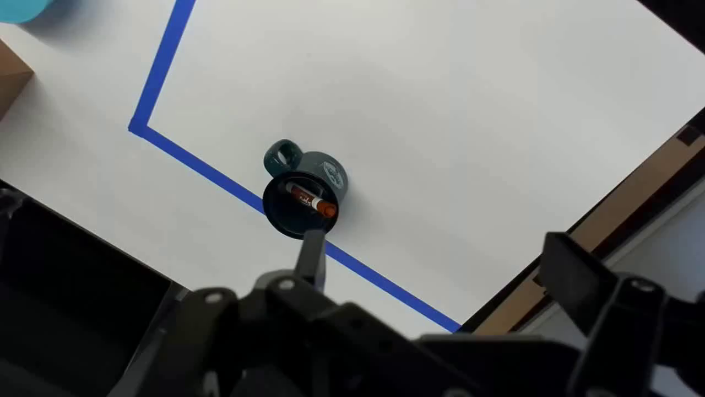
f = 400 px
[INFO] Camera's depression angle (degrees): 62
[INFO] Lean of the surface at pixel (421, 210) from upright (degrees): 90
